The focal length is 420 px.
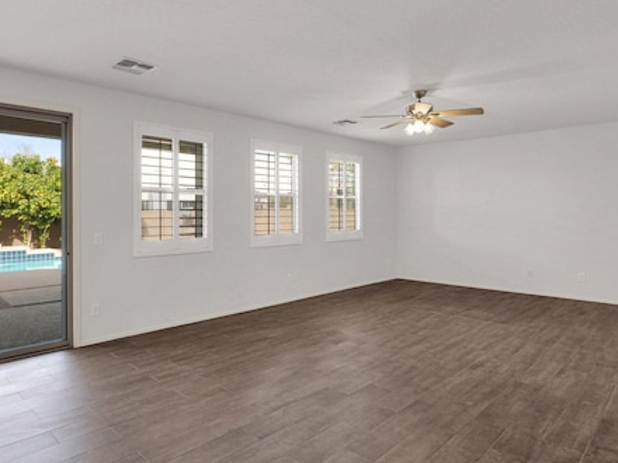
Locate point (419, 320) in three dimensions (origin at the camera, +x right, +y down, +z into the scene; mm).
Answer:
(1342, 1103, 5451)

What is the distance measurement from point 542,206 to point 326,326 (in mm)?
4306

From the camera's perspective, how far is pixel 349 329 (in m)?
4.99

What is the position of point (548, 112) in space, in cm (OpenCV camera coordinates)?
(306, -154, 575)

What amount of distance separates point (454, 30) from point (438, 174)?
5343 millimetres

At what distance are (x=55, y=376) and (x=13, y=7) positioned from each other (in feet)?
9.05

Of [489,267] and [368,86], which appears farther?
[489,267]

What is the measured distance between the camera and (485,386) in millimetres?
3469

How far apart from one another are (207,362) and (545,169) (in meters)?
6.06

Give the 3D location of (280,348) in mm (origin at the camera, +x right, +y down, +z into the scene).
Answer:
(-302, 1161, 4211)

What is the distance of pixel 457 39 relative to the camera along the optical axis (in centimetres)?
323

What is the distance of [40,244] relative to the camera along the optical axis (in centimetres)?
743

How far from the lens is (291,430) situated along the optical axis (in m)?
2.65

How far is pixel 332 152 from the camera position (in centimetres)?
707

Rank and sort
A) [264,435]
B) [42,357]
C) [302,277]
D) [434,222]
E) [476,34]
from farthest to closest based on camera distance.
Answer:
1. [434,222]
2. [302,277]
3. [42,357]
4. [476,34]
5. [264,435]

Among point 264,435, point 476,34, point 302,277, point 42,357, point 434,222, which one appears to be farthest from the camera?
point 434,222

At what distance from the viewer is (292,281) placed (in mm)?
6442

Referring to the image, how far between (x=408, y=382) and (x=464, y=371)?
61 cm

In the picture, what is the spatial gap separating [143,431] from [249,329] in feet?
7.74

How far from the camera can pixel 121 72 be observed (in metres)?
3.70

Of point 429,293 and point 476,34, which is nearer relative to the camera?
point 476,34

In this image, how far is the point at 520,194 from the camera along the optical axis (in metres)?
7.32

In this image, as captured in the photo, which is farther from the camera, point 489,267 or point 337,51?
point 489,267
